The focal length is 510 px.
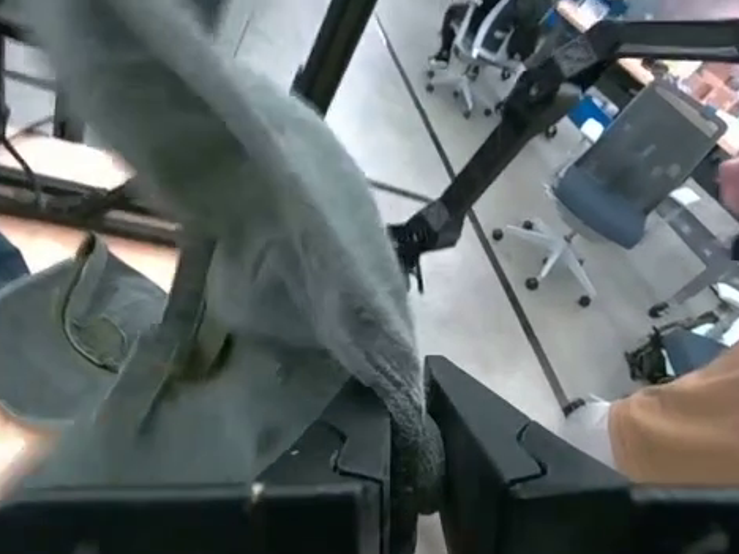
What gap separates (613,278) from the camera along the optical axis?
364.8 centimetres

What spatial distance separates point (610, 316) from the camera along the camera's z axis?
322.1 centimetres

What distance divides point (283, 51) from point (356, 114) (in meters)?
0.694

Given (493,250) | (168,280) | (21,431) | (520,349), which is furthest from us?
(493,250)

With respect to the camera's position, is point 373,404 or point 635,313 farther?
point 635,313

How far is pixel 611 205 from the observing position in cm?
290.2

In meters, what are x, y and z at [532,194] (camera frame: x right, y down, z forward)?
(1.263, -0.636, 4.003)

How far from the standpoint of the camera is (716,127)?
2.935m

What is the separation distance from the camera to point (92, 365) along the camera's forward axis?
1.740 ft

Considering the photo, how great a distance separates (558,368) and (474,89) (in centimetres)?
295.3

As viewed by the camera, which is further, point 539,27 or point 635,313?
point 539,27

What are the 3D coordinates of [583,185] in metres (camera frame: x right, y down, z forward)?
(1.205, -0.517, 2.915)

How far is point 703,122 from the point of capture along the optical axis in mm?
2940

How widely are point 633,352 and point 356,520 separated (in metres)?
3.297

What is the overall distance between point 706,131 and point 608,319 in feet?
3.923

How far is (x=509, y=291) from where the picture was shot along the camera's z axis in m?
2.865

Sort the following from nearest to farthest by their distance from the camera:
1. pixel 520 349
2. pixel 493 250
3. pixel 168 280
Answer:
pixel 168 280, pixel 520 349, pixel 493 250

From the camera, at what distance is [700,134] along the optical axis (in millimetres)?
2973

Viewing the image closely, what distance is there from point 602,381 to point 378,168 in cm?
173.6

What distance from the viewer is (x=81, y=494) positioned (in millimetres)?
34

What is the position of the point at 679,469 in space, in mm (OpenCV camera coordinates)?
(420, 261, 693)

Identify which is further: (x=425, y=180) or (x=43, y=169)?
(x=425, y=180)

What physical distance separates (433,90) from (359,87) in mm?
1026
